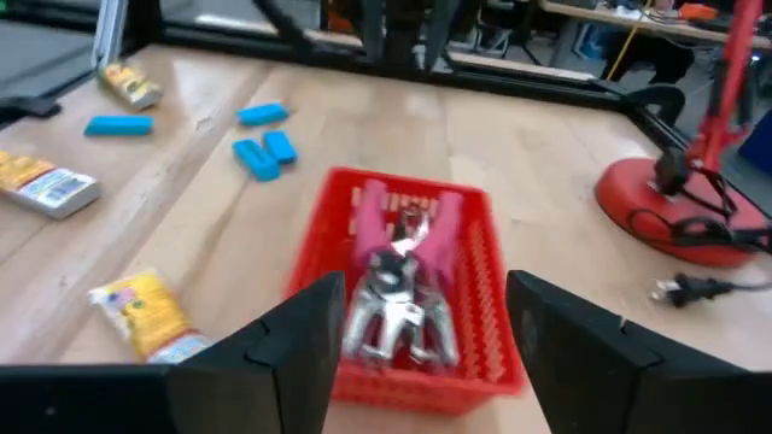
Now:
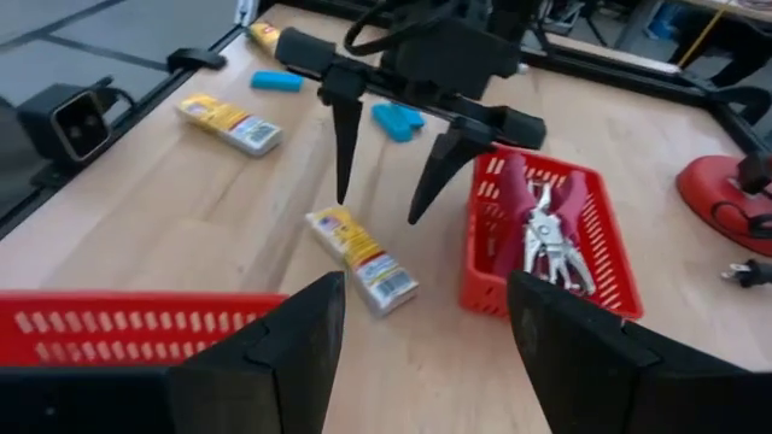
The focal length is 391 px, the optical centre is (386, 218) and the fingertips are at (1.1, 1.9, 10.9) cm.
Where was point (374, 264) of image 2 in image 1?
[168, 352]
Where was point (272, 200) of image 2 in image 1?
[62, 272]
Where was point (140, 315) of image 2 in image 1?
out of view
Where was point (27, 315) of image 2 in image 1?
out of view
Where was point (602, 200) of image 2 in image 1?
[485, 225]
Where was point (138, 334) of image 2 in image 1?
out of view
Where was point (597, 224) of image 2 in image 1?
[484, 257]
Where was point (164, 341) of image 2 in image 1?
out of view
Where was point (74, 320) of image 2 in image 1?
out of view
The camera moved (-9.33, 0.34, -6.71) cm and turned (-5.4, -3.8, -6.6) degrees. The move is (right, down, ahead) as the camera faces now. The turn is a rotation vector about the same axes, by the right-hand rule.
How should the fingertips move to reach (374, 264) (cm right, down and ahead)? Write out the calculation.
Same point in image 1: (168, 352)
Lens distortion: small
Without the rotation = (168, 352) rotated by (5.4, 3.8, 6.6) degrees = (195, 286)
Shift in x = 195 - 374 = -179 px
Pixels from centre = 195 - 386 = -191 px
Depth = (focal length * move right - pixels from centre * move ahead) / shift = (391 * (-9.33) - (-191) * (-6.71)) / (-179) = (-3648.03 - 1281.61) / (-179) = -4929.64 / (-179) = 27.5 cm
Right of the camera = (x - centre x) * depth / focal length = (374 - 386) * 27.5 / 391 = -0.8 cm
Down from the camera = (y - centre y) * depth / focal length = (264 - 218) * 27.5 / 391 = 3.2 cm
Offset = (right, down, depth) - fingertips = (-0.8, 3.2, 27.5) - (1.1, 1.9, 10.9) = (-1.9, 1.3, 16.6) cm
Between the fingers? no
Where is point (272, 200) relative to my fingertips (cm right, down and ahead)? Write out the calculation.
Same point in image 1: (62, 272)
Lens distortion: small
Without the rotation = (62, 272) rotated by (5.4, 3.8, 6.6) degrees = (103, 199)
Shift in x = 103 - 272 = -169 px
Pixels from centre = 103 - 386 = -283 px
Depth = (focal length * move right - pixels from centre * move ahead) / shift = (391 * (-9.33) - (-283) * (-6.71)) / (-169) = (-3648.03 - 1898.93) / (-169) = -5546.96 / (-169) = 32.8 cm
Right of the camera = (x - centre x) * depth / focal length = (272 - 386) * 32.8 / 391 = -9.6 cm
Down from the camera = (y - centre y) * depth / focal length = (200 - 218) * 32.8 / 391 = -1.5 cm
Offset = (right, down, depth) - fingertips = (-9.6, -1.5, 32.8) - (1.1, 1.9, 10.9) = (-10.7, -3.4, 21.9) cm
Between the fingers? no
